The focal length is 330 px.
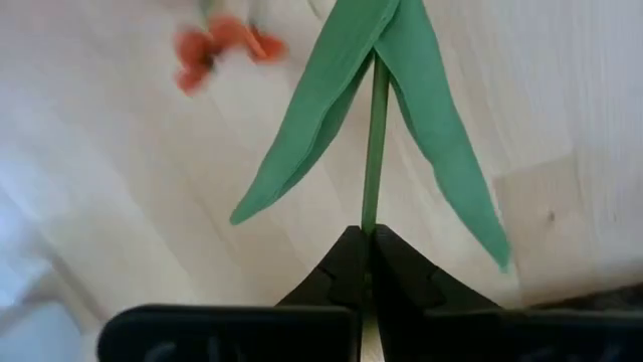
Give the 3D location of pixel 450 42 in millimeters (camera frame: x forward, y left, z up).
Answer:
(175, -68, 77)

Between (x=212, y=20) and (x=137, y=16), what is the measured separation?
1.78 inches

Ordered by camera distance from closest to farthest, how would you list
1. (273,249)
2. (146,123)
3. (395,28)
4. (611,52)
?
(395,28) < (611,52) < (146,123) < (273,249)

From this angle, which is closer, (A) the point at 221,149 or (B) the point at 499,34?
(B) the point at 499,34

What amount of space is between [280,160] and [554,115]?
0.171 metres

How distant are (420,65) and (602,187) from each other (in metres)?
0.185

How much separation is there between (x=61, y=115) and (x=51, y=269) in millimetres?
138

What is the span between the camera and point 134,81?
0.201m

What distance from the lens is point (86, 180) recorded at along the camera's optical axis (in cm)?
23.1

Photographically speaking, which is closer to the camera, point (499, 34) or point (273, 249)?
point (499, 34)

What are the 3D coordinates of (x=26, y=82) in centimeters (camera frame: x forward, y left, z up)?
(20.8, 19.2, 6.5)

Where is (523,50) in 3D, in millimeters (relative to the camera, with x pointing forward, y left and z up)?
(173, -107, 72)

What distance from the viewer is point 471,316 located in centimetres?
3.9

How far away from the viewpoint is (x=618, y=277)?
21.7 centimetres

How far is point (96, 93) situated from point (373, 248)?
21.2 centimetres

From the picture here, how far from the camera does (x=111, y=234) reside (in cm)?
24.7

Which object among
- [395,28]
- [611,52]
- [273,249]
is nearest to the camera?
[395,28]

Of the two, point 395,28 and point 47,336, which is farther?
point 47,336

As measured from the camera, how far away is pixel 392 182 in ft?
0.684

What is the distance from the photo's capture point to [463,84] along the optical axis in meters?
0.182

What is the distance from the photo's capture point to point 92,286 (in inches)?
10.58

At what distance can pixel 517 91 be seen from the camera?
18.1 cm
